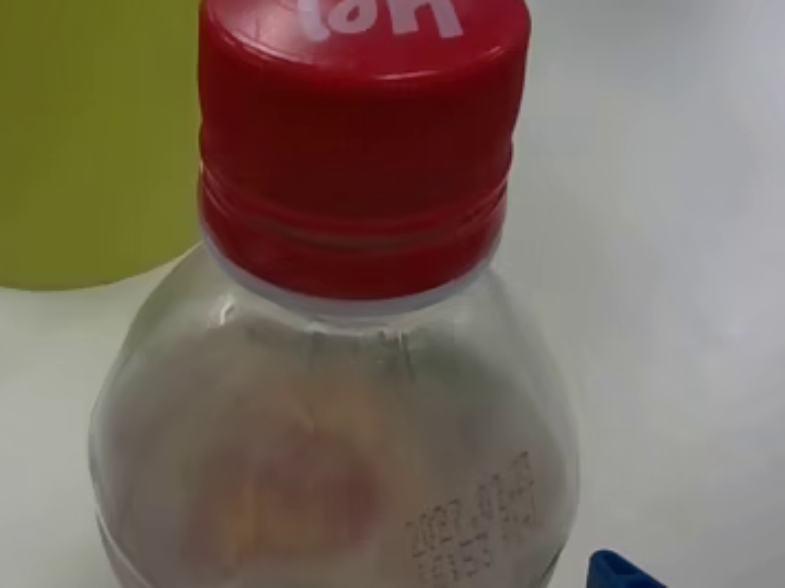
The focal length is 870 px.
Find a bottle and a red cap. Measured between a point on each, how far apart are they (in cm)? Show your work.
Bottle: pixel (327, 476), depth: about 9.3 cm
Red cap: pixel (342, 115), depth: about 7.2 cm
Difference across the image: about 3.4 cm
Depth difference = 9.3 - 7.2 = 2.1 cm
Total distance = sqrt(difference across the image^2 + depth difference^2) = sqrt(3.4^2 + 2.1^2) = 4.0 cm
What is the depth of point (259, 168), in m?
0.079
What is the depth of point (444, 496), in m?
0.095
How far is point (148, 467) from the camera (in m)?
0.102
